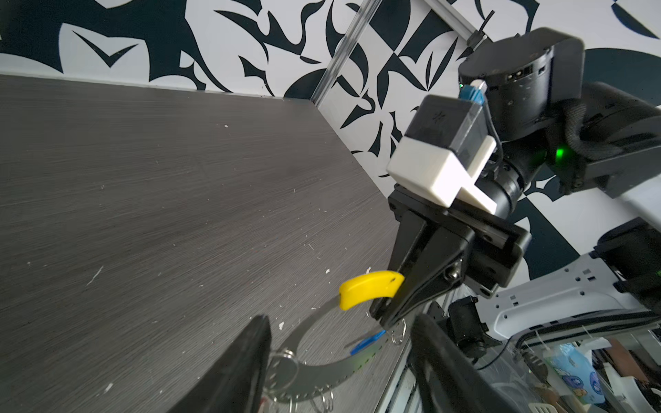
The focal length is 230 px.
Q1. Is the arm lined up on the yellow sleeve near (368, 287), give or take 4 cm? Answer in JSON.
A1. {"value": true}

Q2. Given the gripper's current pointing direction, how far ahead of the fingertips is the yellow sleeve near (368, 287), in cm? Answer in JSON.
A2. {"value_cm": 4.0}

